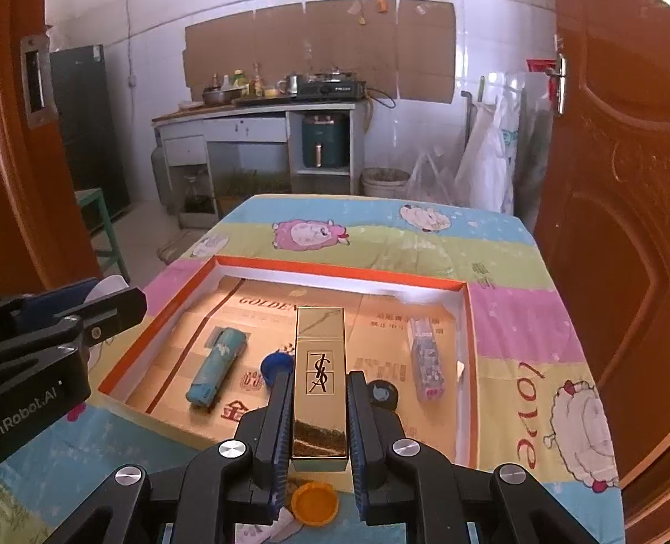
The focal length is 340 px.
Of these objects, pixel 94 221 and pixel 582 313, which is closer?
pixel 582 313

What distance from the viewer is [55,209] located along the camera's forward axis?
265 mm

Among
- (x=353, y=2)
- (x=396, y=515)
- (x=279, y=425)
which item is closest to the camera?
(x=396, y=515)

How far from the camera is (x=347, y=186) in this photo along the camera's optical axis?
5.960ft

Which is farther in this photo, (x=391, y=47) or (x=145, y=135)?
(x=145, y=135)

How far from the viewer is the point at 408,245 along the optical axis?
48.6 cm

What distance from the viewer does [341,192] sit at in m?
1.85

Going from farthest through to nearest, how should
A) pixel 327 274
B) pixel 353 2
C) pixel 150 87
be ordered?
pixel 150 87 → pixel 353 2 → pixel 327 274

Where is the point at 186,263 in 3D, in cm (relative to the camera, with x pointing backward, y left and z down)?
(-45.8, 21.1, -1.5)

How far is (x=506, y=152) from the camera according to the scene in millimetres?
1238

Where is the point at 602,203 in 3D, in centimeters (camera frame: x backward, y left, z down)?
(-58.9, -59.8, -16.3)

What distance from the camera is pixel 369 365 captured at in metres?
0.29

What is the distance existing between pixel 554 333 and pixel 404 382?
19.4cm

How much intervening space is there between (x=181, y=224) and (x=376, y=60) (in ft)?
5.30

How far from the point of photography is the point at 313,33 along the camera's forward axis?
5.713 feet

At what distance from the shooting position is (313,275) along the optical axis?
388mm

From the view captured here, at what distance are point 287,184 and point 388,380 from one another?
178.7 centimetres

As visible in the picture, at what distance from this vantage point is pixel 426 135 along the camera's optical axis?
6.311 feet

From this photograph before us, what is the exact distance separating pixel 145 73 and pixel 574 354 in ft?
9.66

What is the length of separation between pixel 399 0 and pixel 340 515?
2249 mm

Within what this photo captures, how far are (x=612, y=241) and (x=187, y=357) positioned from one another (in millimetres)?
782

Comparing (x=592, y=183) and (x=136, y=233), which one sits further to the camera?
(x=136, y=233)

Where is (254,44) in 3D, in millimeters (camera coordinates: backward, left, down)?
(-1836, 504, -1485)
